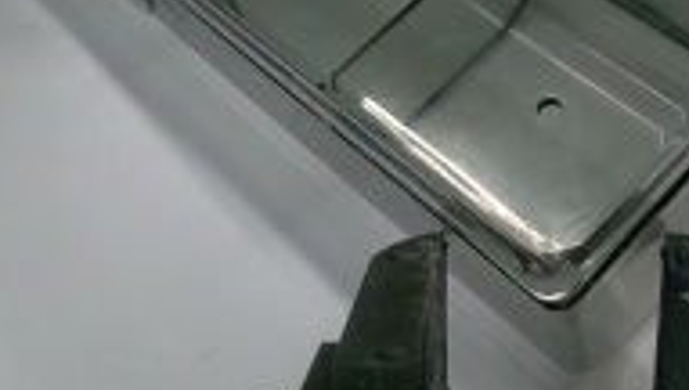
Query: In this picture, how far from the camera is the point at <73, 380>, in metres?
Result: 0.156 m
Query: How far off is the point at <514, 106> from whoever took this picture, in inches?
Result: 6.0 in
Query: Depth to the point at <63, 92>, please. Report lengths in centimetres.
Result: 19.4 cm
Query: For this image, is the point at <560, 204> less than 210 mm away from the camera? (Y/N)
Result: Y
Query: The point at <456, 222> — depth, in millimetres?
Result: 83 mm
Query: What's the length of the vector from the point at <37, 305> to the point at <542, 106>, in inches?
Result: 4.2 in
